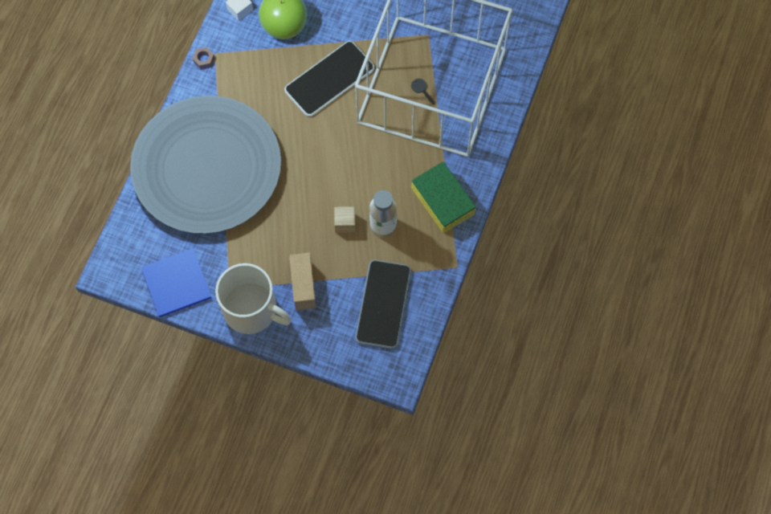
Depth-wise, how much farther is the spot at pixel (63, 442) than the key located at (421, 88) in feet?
around 1.5 ft

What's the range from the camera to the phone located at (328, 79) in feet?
around 7.6 ft

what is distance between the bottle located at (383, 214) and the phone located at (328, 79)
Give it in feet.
around 1.0 ft

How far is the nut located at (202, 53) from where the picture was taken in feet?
around 7.6 ft

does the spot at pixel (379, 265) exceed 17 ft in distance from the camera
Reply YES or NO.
NO

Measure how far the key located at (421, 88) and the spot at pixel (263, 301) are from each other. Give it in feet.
around 1.5 ft

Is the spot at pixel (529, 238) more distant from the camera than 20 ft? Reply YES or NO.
NO

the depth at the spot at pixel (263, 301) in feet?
around 7.1 ft

